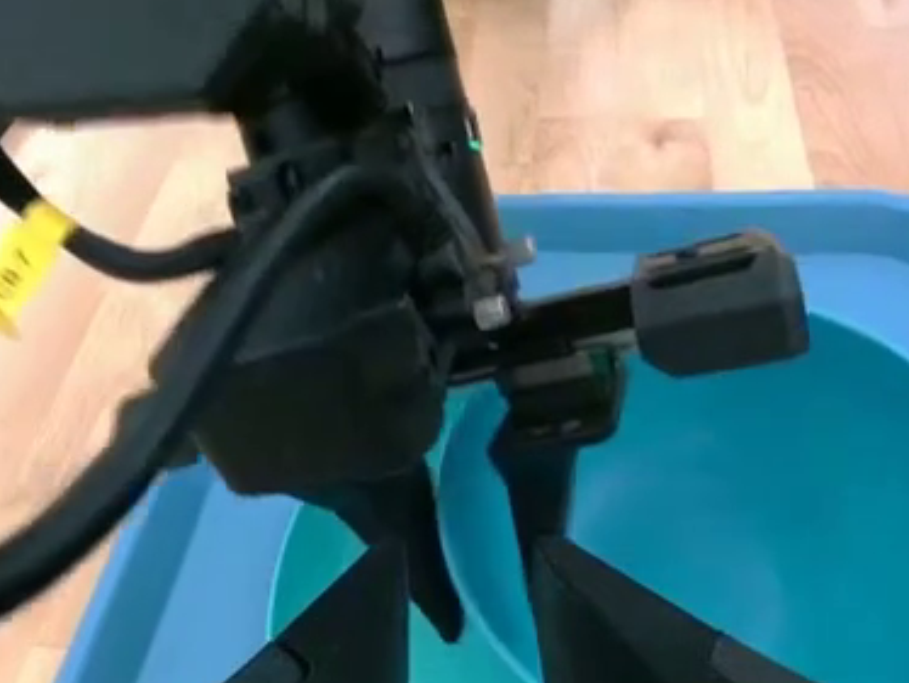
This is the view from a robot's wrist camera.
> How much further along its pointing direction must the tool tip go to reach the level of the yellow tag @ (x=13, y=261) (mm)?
91mm in the pointing direction.
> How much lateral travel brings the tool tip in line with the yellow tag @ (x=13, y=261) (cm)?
Should be 9.9cm to the left.
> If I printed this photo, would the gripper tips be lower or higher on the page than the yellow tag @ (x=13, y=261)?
In the photo, the gripper tips appear lower than the yellow tag @ (x=13, y=261).
